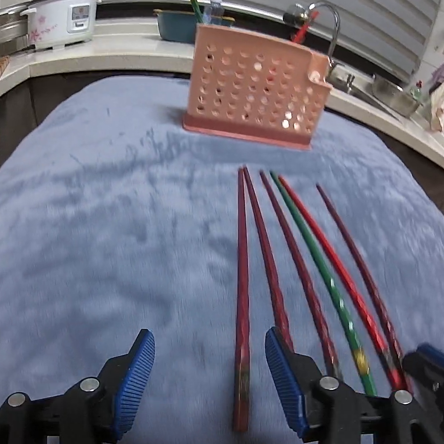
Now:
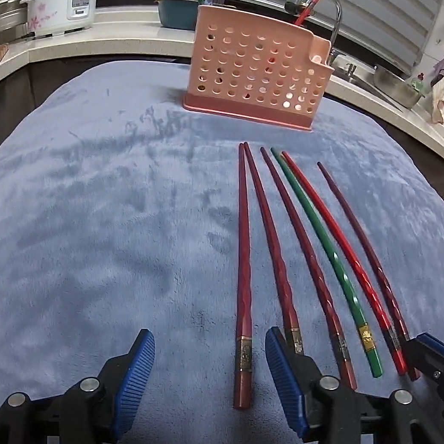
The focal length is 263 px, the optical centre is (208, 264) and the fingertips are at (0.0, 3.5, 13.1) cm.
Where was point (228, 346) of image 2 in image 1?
[227, 376]
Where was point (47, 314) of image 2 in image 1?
[55, 345]
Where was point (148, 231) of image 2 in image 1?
[149, 263]
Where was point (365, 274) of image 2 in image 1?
[361, 299]
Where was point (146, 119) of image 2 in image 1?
[147, 142]
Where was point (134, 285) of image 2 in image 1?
[137, 316]
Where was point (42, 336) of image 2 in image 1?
[51, 366]
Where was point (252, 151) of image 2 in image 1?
[251, 176]
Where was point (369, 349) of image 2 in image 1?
[363, 373]
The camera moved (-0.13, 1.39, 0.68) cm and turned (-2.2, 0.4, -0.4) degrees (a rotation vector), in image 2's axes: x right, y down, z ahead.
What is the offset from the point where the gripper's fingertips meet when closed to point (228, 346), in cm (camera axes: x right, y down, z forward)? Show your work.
Match in image 1: (227, 376)
Lens distortion: too large to triangulate
Estimated depth: about 13.9 cm
Right of the camera: about 1.1 cm
Down from the camera: about 4.5 cm
From the fingertips = (right, down, depth) - fingertips = (1.1, 4.5, 13.9) - (0.0, 3.5, 13.1) = (1.1, 1.0, 0.8) cm
Would the fingertips close on that exact spot? maybe
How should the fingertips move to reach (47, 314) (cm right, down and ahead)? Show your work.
Match in image 1: (55, 345)
Lens distortion: too large to triangulate
Estimated depth: about 12.8 cm
Right of the camera: about -9.2 cm
Down from the camera: about 2.9 cm
From the fingertips = (right, down, depth) - fingertips = (-9.2, 2.9, 12.8) - (0.0, 3.5, 13.1) = (-9.2, -0.6, -0.3) cm
Would the fingertips close on that exact spot? no
